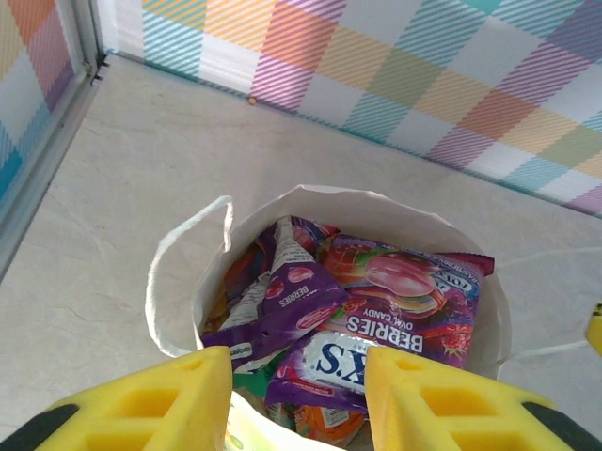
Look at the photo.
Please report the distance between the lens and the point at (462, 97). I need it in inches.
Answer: 23.0in
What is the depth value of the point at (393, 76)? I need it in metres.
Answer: 0.567m
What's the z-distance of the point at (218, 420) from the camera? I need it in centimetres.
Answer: 8.0cm
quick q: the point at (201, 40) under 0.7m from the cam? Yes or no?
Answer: Yes
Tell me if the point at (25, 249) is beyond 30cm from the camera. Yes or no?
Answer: Yes
